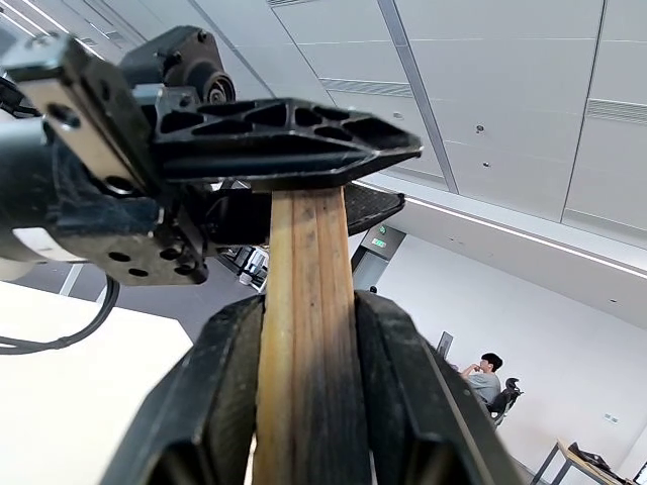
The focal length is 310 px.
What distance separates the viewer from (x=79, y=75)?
7.8 centimetres

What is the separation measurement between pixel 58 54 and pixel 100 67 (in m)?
0.01

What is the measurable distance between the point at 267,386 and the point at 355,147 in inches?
2.87

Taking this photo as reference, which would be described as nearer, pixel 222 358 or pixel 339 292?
pixel 222 358

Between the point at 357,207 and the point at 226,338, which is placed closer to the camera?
the point at 226,338

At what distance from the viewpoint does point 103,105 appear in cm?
8.5

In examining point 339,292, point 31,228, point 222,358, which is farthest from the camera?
point 31,228

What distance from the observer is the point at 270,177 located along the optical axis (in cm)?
9.5

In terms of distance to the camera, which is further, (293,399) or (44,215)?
(44,215)

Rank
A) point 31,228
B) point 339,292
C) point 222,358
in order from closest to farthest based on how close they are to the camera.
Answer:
point 222,358 < point 339,292 < point 31,228

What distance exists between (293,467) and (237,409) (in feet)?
0.07

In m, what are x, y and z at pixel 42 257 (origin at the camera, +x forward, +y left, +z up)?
(0.137, 0.124, 0.004)

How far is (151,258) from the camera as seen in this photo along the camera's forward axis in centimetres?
11.4

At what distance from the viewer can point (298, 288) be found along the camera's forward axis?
89 millimetres

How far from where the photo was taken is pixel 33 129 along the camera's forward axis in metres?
0.11

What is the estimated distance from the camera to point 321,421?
0.07m

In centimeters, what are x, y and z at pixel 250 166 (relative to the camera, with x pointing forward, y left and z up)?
(9.5, 2.1, 3.1)

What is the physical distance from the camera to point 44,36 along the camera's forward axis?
7.6 centimetres

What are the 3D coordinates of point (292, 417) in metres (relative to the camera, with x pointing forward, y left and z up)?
(0.075, 0.007, -0.037)

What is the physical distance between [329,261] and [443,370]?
1.76 inches

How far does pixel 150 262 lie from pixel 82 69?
6.2 cm

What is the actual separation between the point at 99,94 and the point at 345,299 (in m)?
0.09

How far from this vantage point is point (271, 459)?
0.07 m
